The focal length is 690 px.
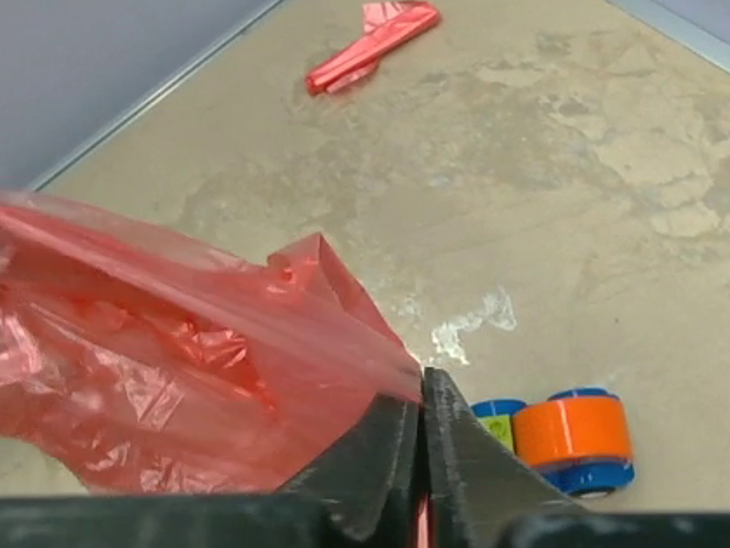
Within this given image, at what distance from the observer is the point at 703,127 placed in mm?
464

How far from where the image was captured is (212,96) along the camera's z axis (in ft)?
1.99

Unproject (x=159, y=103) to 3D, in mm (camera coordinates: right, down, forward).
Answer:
(-179, -149, 622)

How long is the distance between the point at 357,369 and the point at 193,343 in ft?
0.11

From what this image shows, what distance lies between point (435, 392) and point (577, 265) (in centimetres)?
34.6

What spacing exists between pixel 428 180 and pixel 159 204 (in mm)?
220

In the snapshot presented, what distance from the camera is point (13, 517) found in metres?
0.04

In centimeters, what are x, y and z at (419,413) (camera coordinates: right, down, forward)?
(1.0, 2.5, 12.2)

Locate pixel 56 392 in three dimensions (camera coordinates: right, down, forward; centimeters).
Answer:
(-5.6, 2.2, 13.0)

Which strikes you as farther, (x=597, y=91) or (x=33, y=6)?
(x=33, y=6)

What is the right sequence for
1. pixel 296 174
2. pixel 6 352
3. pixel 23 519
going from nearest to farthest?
pixel 23 519 < pixel 6 352 < pixel 296 174

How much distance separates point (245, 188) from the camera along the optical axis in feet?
1.80

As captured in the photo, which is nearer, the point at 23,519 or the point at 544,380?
the point at 23,519

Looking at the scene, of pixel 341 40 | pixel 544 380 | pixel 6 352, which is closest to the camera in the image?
pixel 6 352

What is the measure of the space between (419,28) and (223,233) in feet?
0.76

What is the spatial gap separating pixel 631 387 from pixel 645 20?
29.9cm

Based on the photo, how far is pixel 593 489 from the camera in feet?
1.17

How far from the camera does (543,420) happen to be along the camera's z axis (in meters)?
0.35

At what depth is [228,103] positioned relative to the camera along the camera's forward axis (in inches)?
23.50

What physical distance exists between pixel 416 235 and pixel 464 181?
0.05 metres

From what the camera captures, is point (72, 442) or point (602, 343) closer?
point (72, 442)

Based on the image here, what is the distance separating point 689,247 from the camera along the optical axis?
0.43 metres

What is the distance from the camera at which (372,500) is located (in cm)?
7.8
